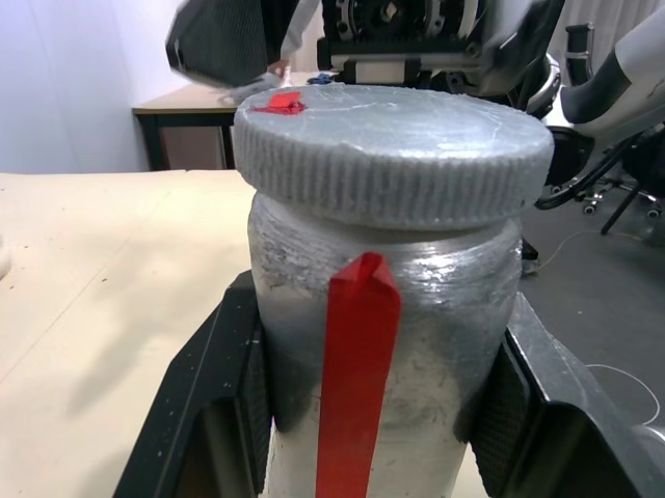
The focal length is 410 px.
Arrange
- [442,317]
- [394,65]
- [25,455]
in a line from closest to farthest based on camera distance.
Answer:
[442,317] → [394,65] → [25,455]

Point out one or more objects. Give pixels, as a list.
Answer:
- lid (394,151)

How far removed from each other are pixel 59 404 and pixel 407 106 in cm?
31.0

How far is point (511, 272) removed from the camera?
6.2cm

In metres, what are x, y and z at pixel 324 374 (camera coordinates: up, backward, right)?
(-0.018, -0.060, -0.001)

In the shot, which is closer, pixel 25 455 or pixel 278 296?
pixel 278 296

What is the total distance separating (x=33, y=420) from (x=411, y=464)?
0.955 ft

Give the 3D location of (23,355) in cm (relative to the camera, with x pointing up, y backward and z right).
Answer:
(-8.3, -31.6, -24.1)

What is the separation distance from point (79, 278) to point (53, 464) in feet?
0.749

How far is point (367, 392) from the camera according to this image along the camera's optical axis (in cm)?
6.1

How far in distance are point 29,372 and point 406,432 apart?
1.109 feet

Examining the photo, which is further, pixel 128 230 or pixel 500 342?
pixel 128 230

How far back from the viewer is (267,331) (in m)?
0.067

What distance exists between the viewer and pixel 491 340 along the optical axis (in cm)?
6.3

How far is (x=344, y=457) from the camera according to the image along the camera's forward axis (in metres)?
0.067

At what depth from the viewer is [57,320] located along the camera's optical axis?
0.356 metres

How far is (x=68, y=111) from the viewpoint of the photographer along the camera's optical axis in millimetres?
987

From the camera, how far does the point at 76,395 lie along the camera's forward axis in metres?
0.280
